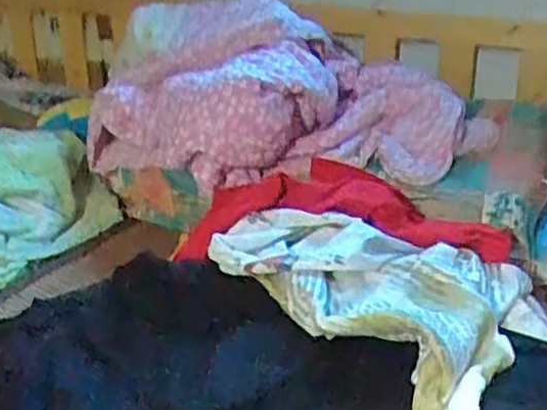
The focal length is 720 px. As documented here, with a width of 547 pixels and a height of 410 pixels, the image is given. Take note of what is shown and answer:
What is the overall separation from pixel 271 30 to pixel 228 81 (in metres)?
0.13

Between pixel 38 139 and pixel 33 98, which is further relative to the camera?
pixel 33 98

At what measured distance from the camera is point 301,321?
0.64 metres

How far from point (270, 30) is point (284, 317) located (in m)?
0.49

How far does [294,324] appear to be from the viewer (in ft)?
2.12

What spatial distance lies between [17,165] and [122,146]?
0.14 meters

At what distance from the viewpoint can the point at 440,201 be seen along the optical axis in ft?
2.88

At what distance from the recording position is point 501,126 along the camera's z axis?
3.032 ft

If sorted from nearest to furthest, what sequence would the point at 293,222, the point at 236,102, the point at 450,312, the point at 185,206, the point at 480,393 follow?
1. the point at 480,393
2. the point at 450,312
3. the point at 293,222
4. the point at 236,102
5. the point at 185,206

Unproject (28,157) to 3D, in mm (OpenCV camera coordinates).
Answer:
(-334, -64, 993)

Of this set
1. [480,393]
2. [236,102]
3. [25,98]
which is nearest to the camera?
[480,393]

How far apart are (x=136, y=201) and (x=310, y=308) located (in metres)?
0.50

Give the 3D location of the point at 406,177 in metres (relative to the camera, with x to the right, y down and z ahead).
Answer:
(0.165, -0.034, 0.896)

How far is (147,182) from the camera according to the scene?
103.9 cm

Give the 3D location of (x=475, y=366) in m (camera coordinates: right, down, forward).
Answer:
(0.146, 0.117, 0.518)

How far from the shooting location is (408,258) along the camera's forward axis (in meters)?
0.67

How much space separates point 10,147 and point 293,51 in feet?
1.32

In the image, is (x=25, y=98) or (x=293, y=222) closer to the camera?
(x=293, y=222)

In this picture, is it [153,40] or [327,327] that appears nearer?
[327,327]

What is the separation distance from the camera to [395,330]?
0.55 meters

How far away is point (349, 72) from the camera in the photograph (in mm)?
982

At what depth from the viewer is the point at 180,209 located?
1.02m

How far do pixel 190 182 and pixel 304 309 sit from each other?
1.231ft
